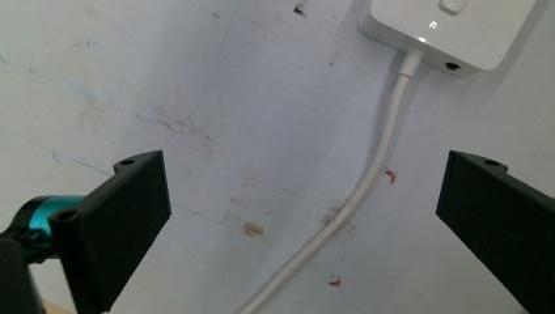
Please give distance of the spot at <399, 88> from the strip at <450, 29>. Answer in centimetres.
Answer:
4.2cm
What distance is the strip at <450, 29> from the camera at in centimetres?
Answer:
16.5cm
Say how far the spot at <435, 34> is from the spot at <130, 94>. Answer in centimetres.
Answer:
20.9cm
